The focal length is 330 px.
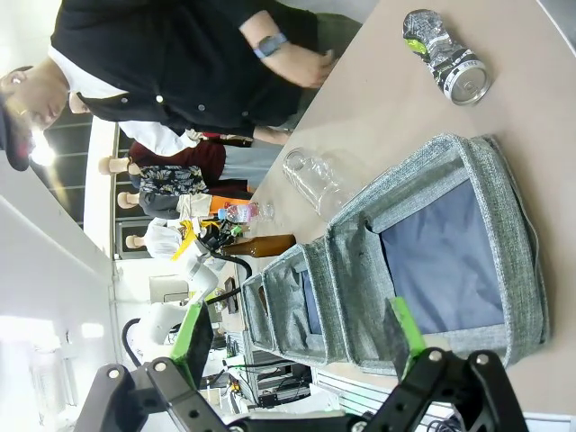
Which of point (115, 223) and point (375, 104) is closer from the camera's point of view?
point (375, 104)

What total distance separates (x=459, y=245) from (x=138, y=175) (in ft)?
6.792

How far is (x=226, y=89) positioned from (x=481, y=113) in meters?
0.577

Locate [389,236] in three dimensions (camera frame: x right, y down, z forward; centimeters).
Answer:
(14.8, 2.0, 46.1)

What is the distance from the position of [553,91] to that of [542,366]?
0.266 meters

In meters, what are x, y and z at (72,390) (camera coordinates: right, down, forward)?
(-2.343, 1.816, 2.637)

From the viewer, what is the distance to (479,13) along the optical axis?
0.266 meters

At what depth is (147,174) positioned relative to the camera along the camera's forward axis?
1.989 m

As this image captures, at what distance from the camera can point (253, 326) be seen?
3.493 feet

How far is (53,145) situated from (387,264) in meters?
6.633

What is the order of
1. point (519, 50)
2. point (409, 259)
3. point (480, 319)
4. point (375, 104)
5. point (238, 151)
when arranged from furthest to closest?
point (238, 151) → point (375, 104) → point (409, 259) → point (480, 319) → point (519, 50)

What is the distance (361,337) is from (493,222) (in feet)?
0.968

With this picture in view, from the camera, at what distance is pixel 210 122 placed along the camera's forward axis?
80.7 cm

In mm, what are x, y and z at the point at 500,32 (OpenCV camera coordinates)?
(224, -200, 248)

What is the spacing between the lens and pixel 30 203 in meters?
2.333

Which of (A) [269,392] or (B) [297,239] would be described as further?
(A) [269,392]

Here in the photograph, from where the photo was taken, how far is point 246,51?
65.5cm

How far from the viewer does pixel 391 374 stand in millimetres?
365

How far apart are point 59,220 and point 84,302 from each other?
4.088ft

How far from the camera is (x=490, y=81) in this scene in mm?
276

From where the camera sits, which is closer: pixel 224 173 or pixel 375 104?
pixel 375 104

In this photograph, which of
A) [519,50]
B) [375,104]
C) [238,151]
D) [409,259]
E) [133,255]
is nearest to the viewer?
[519,50]

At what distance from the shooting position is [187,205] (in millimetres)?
3041
